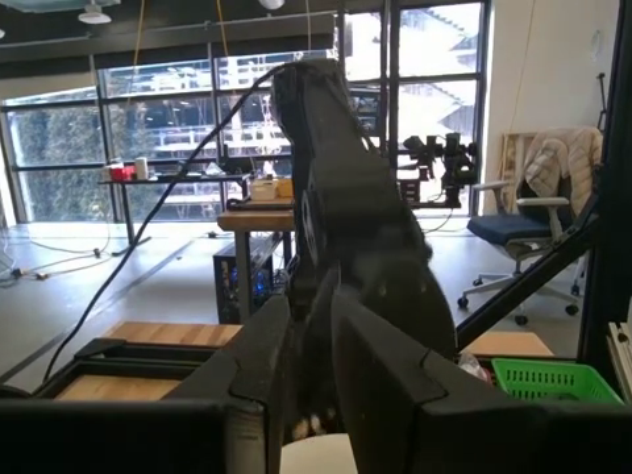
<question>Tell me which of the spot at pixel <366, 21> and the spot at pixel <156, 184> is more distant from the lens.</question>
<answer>The spot at pixel <156, 184></answer>
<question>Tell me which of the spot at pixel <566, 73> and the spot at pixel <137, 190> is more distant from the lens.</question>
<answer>The spot at pixel <137, 190></answer>
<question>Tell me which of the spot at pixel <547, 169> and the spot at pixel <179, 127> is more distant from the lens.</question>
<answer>The spot at pixel <179, 127></answer>
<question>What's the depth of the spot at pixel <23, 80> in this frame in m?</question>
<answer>4.55 m</answer>
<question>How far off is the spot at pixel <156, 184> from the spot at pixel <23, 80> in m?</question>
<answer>2.00 m</answer>
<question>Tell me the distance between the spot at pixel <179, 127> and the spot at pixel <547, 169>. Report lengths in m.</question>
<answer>3.44 m</answer>
